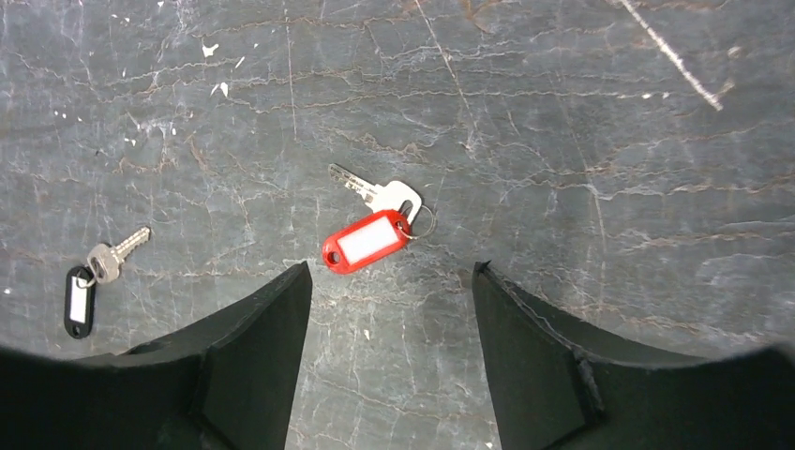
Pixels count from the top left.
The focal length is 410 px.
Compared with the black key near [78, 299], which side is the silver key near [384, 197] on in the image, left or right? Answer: right
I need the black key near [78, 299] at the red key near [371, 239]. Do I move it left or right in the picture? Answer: right
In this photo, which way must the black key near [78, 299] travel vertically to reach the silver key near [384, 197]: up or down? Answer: up
